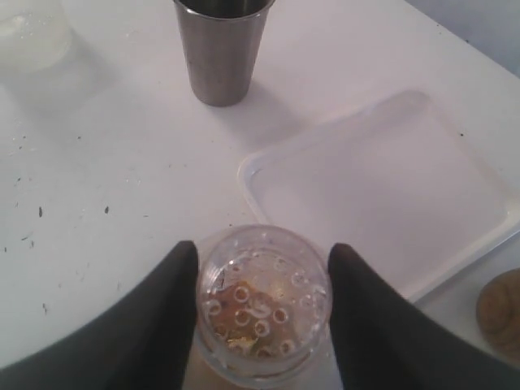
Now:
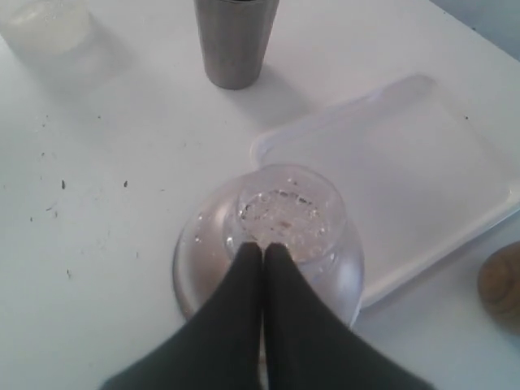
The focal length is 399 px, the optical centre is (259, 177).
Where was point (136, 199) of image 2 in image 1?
[118, 226]
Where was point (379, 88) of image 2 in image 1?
[372, 105]
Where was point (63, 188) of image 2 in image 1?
[40, 216]
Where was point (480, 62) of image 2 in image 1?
[475, 77]
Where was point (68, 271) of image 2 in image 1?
[44, 306]
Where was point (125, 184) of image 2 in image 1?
[106, 210]
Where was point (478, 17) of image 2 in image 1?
[471, 29]
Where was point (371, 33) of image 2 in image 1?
[363, 47]
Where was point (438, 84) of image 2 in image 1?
[432, 100]
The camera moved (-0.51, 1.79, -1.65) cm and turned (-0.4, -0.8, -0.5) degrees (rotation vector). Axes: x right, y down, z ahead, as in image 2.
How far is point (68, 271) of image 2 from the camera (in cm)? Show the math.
Match in image 1: (44, 306)
Lens distortion: small
With the camera's turn undone = (44, 306) rotated by (0.4, 0.8, 0.5) degrees = (51, 300)
Disparity in y = 300 - 271 = 29 px
Pixels from centre = 300 - 177 = 123 px
Depth = (focal length * move down - pixels from centre * move ahead) / disparity = (399 * 1.79 - 123 * (-1.65)) / 29 = (714.21 - (-202.95)) / 29 = 917.16 / 29 = 31.6 cm
